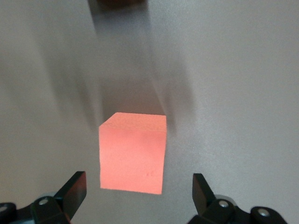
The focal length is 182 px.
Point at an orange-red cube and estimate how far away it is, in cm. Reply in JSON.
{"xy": [133, 153], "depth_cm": 16.3}
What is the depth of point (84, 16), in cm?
19.8
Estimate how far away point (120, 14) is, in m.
0.195
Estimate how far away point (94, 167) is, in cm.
23.4
